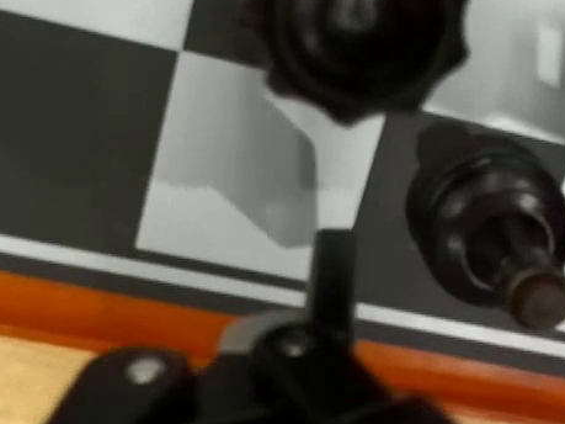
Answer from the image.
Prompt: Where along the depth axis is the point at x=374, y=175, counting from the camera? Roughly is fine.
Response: 174 mm

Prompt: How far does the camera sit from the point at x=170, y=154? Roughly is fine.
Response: 171 mm

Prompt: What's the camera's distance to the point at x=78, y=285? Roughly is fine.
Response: 181 mm

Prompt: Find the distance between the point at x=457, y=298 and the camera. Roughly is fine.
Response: 170 mm

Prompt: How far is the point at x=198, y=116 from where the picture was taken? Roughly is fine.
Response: 169 mm

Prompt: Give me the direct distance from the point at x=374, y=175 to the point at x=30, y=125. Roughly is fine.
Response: 64 mm

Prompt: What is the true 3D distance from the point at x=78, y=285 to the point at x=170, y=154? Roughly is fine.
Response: 32 mm

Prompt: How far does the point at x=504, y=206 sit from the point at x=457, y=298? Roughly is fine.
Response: 20 mm

